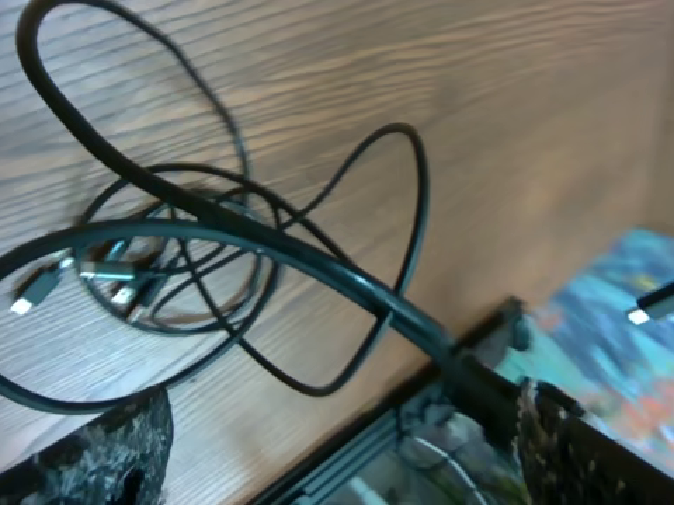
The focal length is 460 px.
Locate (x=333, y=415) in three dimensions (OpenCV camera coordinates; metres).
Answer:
(-0.003, 0.173, 0.482)

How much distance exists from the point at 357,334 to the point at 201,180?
229mm

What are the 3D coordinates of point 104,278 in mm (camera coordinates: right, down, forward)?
(-147, 16, 293)

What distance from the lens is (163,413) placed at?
0.092 meters

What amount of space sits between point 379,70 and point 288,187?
12.3 centimetres

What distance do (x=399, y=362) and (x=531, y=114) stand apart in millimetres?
326

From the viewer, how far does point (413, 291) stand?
495mm

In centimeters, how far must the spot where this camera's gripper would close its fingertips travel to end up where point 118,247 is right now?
24.6

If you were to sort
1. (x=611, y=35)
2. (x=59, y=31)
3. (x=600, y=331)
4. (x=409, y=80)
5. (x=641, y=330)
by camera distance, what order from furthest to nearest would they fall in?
(x=600, y=331) > (x=641, y=330) > (x=611, y=35) > (x=409, y=80) > (x=59, y=31)

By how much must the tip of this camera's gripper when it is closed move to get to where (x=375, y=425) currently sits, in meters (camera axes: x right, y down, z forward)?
(0.041, 0.158, 0.409)

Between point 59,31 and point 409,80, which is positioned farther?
point 409,80

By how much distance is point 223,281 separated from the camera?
350 millimetres

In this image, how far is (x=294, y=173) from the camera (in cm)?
35.7

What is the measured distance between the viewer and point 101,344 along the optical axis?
1.018ft

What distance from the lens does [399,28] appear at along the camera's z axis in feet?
1.215

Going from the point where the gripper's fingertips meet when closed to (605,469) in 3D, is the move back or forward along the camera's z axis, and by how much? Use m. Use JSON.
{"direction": "back", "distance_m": 0.031}

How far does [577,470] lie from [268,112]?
302mm

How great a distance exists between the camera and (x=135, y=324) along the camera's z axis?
1.049ft

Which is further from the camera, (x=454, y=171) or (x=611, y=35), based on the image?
(x=611, y=35)

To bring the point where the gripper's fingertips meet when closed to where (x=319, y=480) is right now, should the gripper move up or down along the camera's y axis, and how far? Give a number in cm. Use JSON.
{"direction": "down", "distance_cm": 20.3}

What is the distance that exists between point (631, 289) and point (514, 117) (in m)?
0.656

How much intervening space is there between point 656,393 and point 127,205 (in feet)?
3.824

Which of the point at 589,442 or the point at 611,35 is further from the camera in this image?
the point at 611,35

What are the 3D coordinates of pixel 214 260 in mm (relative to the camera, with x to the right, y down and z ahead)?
(-90, 6, 339)

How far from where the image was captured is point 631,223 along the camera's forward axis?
81.9 centimetres

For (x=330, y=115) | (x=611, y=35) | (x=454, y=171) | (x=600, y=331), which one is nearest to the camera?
(x=330, y=115)

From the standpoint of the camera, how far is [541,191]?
58.9cm
